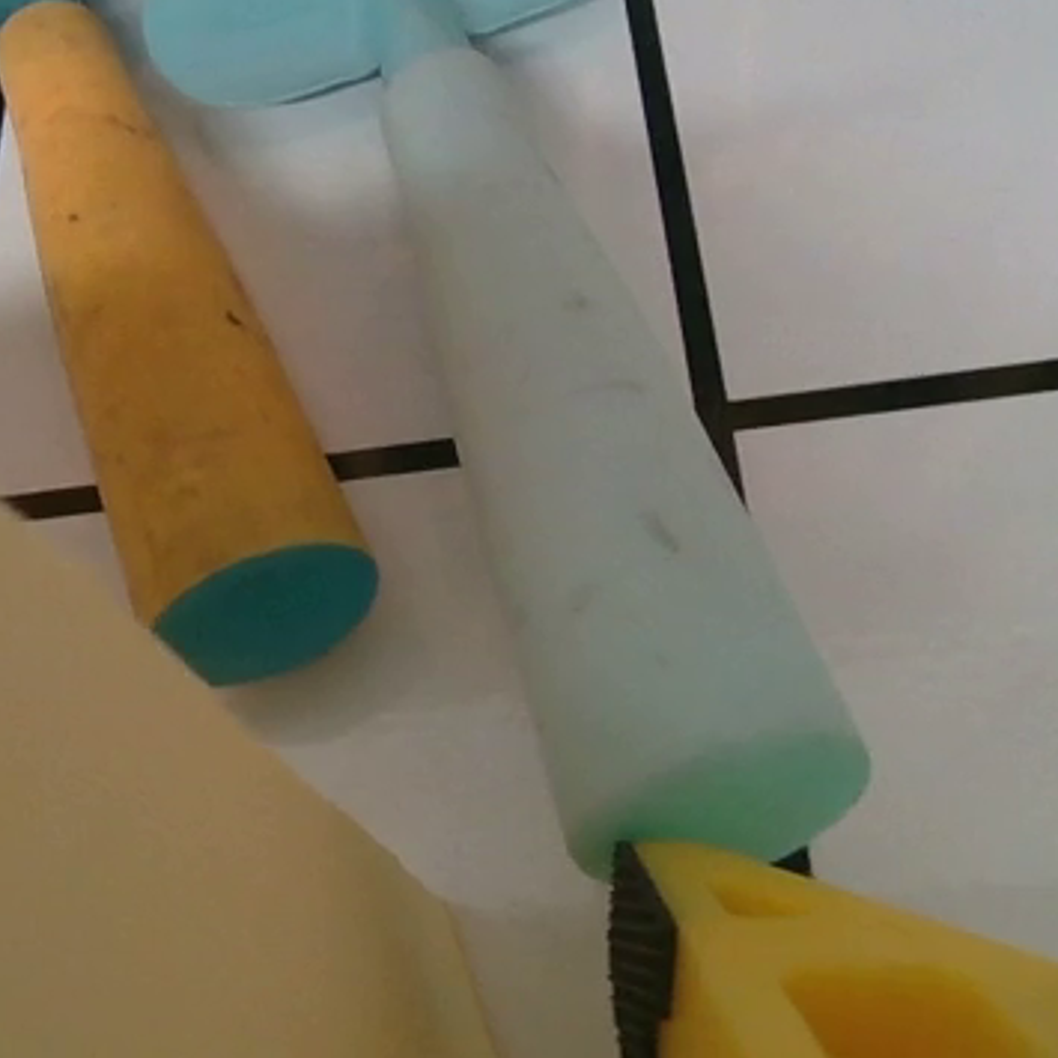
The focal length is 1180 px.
Would the robot find the wooden handle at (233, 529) narrow enough for its fingers, which open to 5 centimeters? Format: JSON
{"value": true}
what sideways direction should the wooden handle move in to be centred in the image horizontally? Format: JSON
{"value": "right"}
